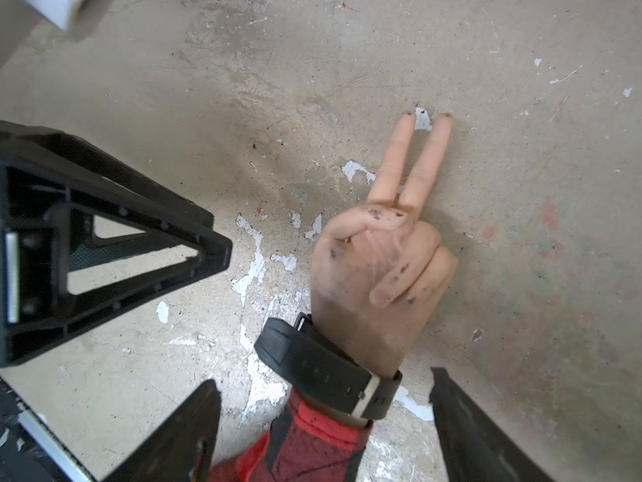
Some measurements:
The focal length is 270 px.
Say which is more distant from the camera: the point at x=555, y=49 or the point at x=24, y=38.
point at x=24, y=38
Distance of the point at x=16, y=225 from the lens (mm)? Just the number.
80
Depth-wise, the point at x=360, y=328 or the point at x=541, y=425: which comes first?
point at x=360, y=328
